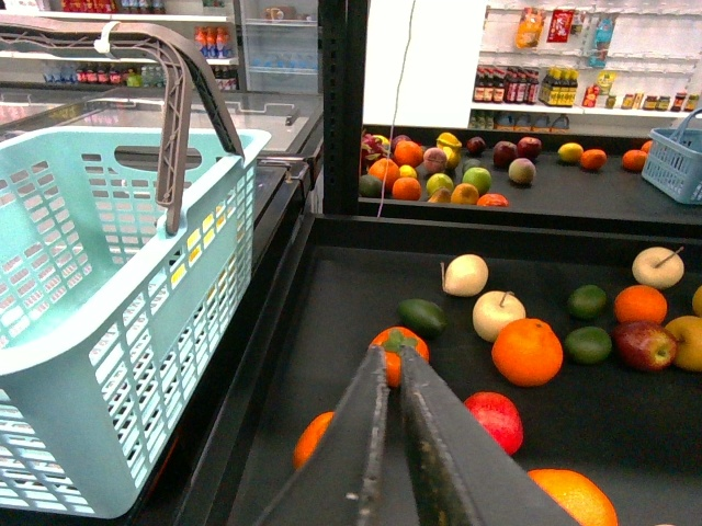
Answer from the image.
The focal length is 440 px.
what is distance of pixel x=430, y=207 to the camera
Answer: 1022 millimeters
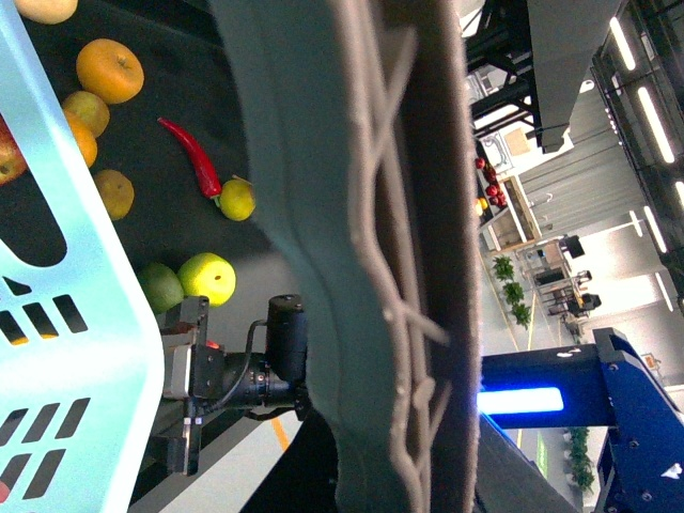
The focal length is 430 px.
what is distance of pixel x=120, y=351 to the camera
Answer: 224 millimeters
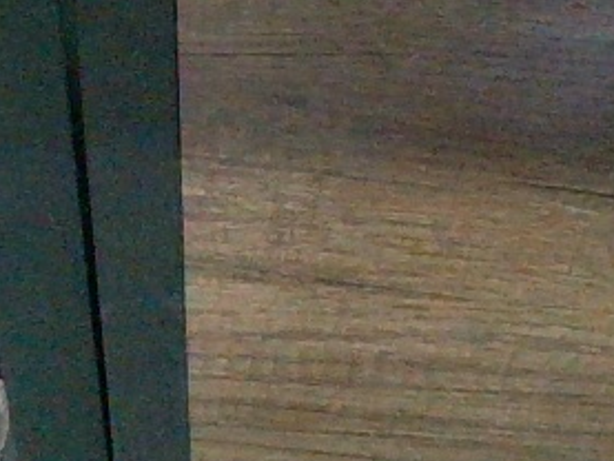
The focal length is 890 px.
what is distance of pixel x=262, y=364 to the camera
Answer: 283 millimeters
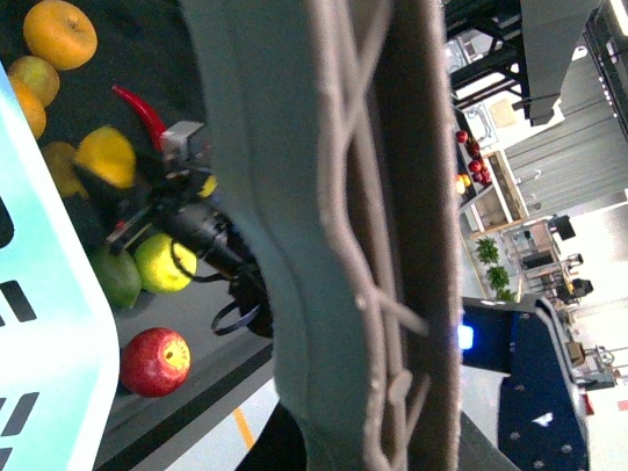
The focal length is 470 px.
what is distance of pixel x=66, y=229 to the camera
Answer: 219 millimeters
